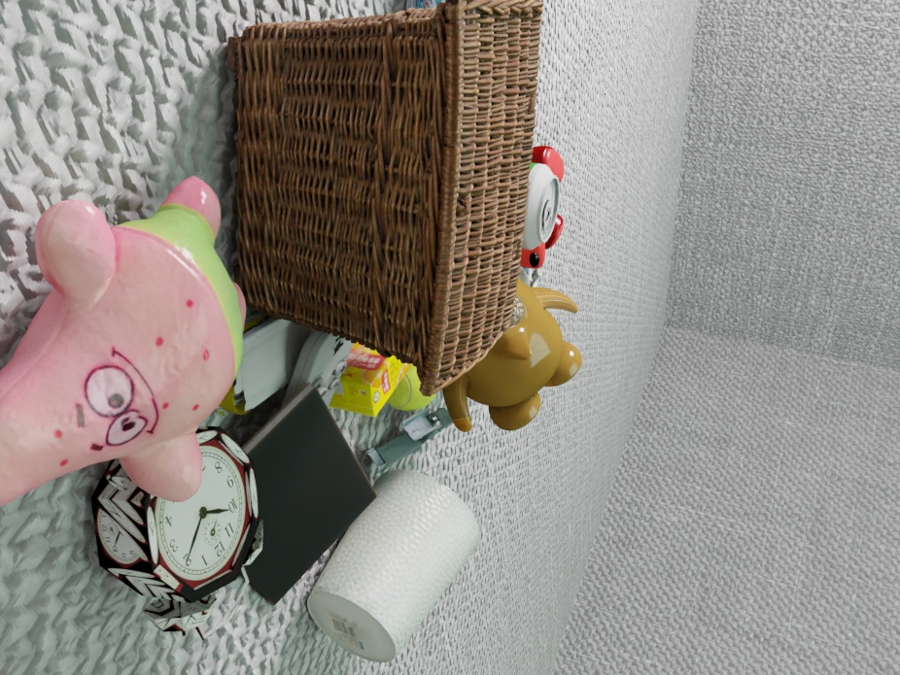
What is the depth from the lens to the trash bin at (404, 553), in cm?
93.4
